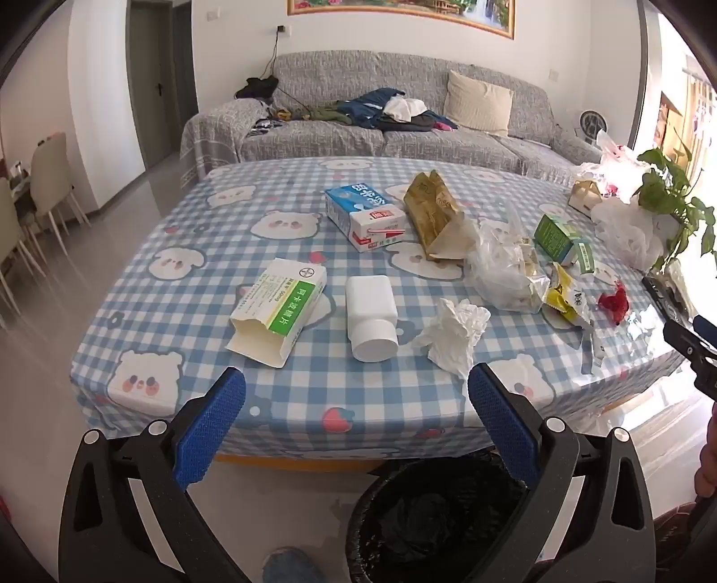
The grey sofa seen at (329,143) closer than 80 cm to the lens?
no

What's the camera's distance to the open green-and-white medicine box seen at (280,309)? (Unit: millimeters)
approx. 236 mm

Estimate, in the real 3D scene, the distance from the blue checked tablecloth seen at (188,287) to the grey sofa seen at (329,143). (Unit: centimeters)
approx. 94.6 cm

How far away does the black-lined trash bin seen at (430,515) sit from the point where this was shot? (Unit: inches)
approx. 17.0 in

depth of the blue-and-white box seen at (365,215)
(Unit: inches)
approx. 12.7 in

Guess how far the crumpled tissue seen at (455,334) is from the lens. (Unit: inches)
approx. 8.4 in

